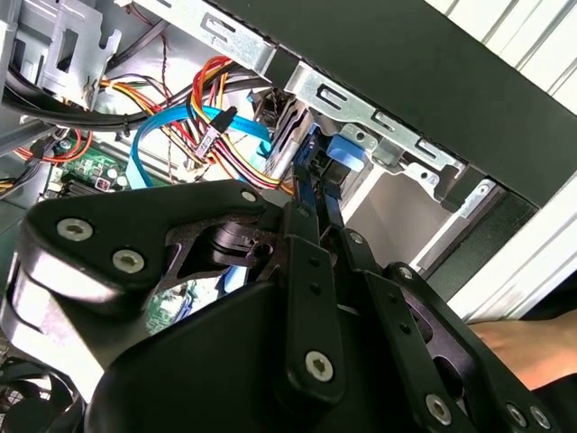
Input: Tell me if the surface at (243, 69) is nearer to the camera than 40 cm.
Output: Yes
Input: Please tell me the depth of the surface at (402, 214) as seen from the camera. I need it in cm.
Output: Somewhere near 24.1 cm.
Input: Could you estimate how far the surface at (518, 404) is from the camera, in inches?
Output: About 3.2 in from the camera.
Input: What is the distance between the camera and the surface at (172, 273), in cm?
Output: I'd say 9.9 cm.
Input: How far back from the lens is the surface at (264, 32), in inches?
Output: 4.8 in.
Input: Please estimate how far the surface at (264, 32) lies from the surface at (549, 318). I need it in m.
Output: About 0.481 m.
